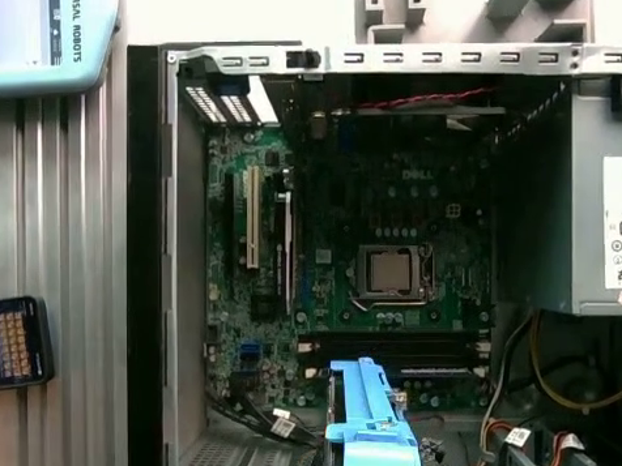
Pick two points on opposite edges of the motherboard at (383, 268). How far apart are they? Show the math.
True span ≈ 24.3 cm
Opposite edges: (208, 268), (490, 268)
Apparent span = 490 - 208 = 282 px
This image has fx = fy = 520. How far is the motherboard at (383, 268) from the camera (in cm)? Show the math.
Depth = focal length · true span / apparent span = 520 · 24.3 / 282 = 44.8 cm
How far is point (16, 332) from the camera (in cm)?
45.1
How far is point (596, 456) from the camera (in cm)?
37.8
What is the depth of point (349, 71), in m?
0.289
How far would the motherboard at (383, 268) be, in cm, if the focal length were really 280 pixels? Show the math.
Depth = focal length · true span / apparent span = 280 · 24.3 / 282 = 24.1 cm
